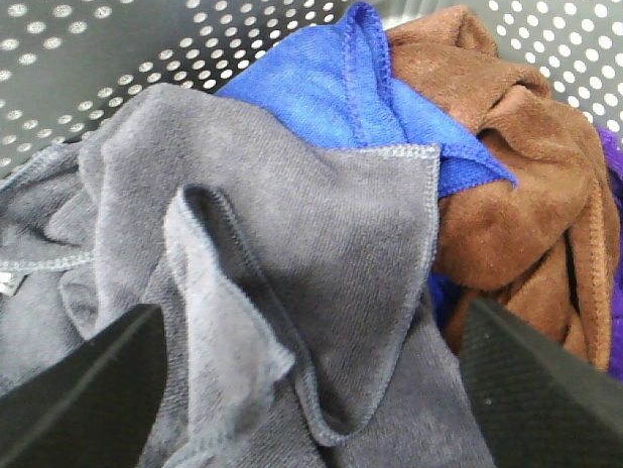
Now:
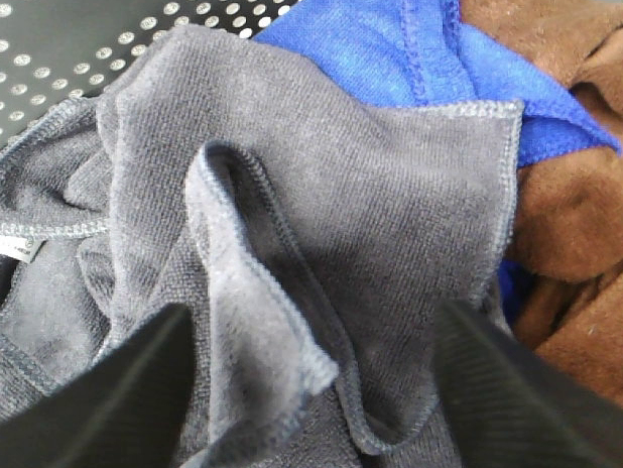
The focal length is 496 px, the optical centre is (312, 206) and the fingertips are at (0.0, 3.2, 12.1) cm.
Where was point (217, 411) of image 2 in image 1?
[195, 413]
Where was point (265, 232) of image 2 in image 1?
[233, 258]
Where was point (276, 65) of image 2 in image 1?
[240, 118]
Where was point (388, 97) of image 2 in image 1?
[334, 140]
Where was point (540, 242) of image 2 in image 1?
[462, 258]
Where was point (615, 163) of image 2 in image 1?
[514, 193]
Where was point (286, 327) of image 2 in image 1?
[254, 333]
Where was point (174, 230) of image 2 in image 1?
[153, 260]
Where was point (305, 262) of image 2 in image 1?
[268, 283]
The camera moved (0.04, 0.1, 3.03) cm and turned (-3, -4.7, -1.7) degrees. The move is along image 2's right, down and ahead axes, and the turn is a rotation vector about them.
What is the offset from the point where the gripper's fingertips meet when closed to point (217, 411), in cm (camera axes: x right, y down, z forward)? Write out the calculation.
Same point in image 1: (195, 413)
Lens distortion: small
With the camera's turn undone = (195, 413) rotated by (3, 4.7, 1.7) degrees = (234, 377)
Parallax in y = 377 - 411 = -34 px
Pixels from centre = 377 - 206 = 171 px
Depth = (focal length * move down - pixels from centre * move ahead) / parallax = (496 * 0.1 - 171 * 3.03) / (-34) = (49.6 - 518.13) / (-34) = -468.53 / (-34) = 13.8 cm
Right of the camera = (x - centre x) * depth / focal length = (217 - 312) * 13.8 / 496 = -2.6 cm
Down from the camera = (y - centre y) * depth / focal length = (411 - 206) * 13.8 / 496 = 5.7 cm
From the fingertips = (right, down, depth) - fingertips = (-2.6, 5.7, 13.8) - (0.0, 3.2, 12.1) = (-2.6, 2.5, 1.7) cm
Would closing now pinch that exact spot? no
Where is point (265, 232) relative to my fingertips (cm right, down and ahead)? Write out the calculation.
Same point in image 1: (233, 258)
Lens distortion: small
With the camera's turn undone = (233, 258) rotated by (3, 4.7, 1.7) degrees = (273, 230)
Parallax in x = 273 - 265 = 8 px, too small to triangulate
Estimated depth ≈ 16.2 cm
Right of the camera = (x - centre x) * depth / focal length = (265 - 312) * 16.2 / 496 = -1.5 cm
Down from the camera = (y - centre y) * depth / focal length = (232 - 206) * 16.2 / 496 = 0.8 cm
From the fingertips = (right, down, depth) - fingertips = (-1.5, 0.8, 16.2) - (0.0, 3.2, 12.1) = (-1.5, -2.4, 4.1) cm
Would closing now pinch that exact spot? no
